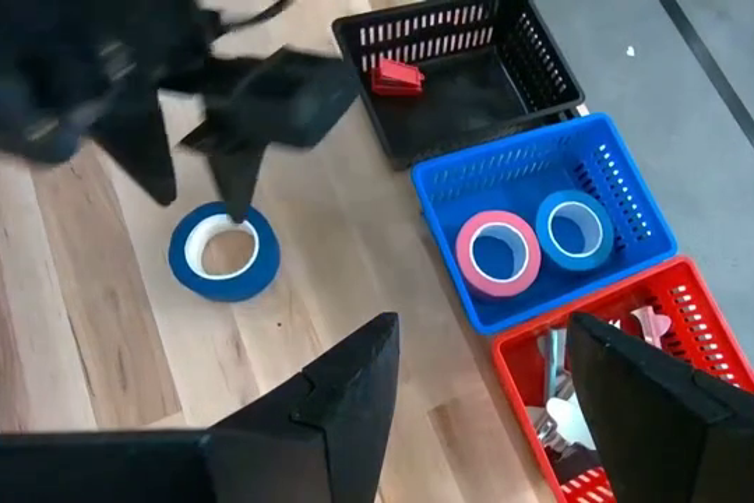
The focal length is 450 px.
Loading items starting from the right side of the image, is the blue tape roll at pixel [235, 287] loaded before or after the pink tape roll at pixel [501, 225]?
after
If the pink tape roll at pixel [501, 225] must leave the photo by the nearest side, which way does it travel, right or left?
right
